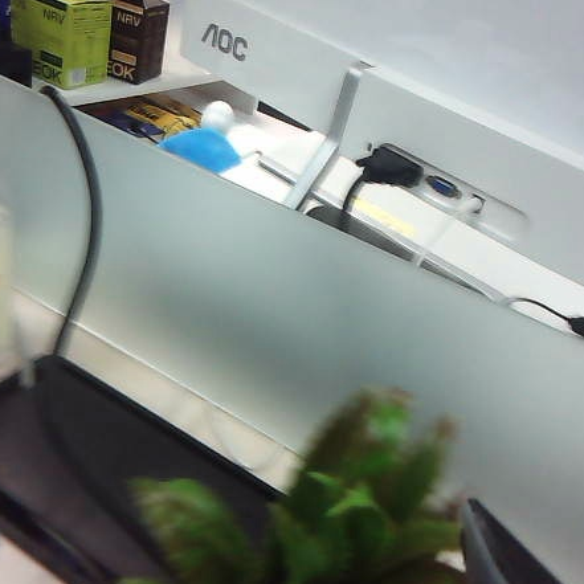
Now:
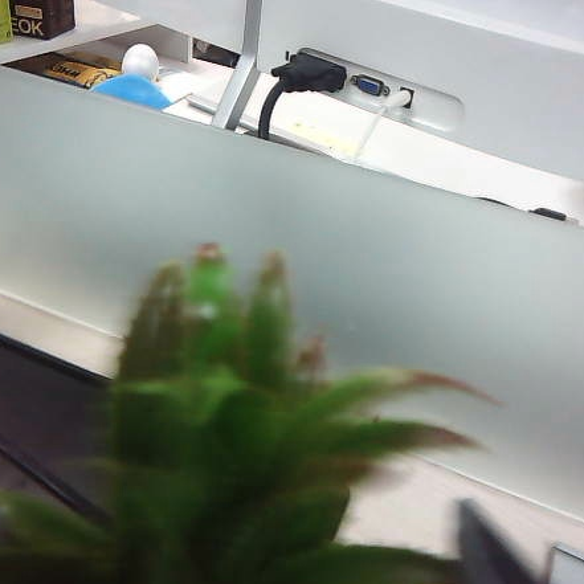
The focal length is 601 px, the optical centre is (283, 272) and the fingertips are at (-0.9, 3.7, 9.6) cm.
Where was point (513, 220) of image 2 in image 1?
[564, 343]
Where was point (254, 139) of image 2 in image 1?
[339, 232]
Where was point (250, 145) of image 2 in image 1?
[336, 237]
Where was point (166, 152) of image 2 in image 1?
[259, 231]
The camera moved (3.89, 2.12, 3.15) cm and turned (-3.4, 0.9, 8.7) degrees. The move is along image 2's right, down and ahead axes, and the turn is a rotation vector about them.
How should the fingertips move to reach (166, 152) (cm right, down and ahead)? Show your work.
Match in image 1: (259, 231)
Lens distortion: small
With the camera's turn undone = (259, 231) rotated by (3.4, -0.9, -8.7) degrees = (241, 200)
Shift in x = 241 - 166 = 75 px
Pixels from centre = 241 - 283 = -42 px
Depth = (focal length × move right - pixels from centre × move ahead) / shift = (601 × 3.89 - (-42) × 3.15) / 75 = (2337.89 - (-132.3)) / 75 = 2470.19 / 75 = 32.9 cm
Right of the camera = (x - centre x) × depth / focal length = (166 - 283) × 32.9 / 601 = -6.4 cm
Down from the camera = (y - centre y) × depth / focal length = (152 - 272) × 32.9 / 601 = -6.6 cm
From the fingertips = (right, down, depth) - fingertips = (-6.4, -6.6, 32.9) - (-0.9, 3.7, 9.6) = (-5.5, -10.3, 23.3) cm
Between the fingers? no
